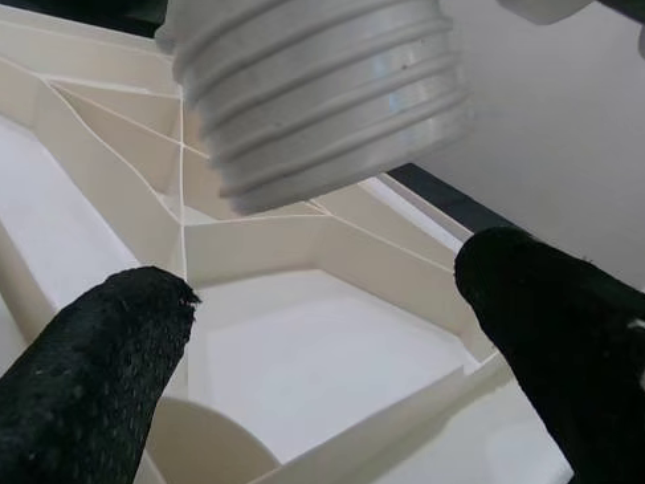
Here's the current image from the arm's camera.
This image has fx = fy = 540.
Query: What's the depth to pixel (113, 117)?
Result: 29.4 cm.
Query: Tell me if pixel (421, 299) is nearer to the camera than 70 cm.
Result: Yep.
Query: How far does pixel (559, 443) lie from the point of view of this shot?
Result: Somewhere near 7.8 cm.
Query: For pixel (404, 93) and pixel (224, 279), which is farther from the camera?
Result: Pixel (224, 279), it's more distant.
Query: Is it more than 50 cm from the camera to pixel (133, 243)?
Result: Nope.
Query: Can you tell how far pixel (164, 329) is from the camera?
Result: That's 9.2 cm.
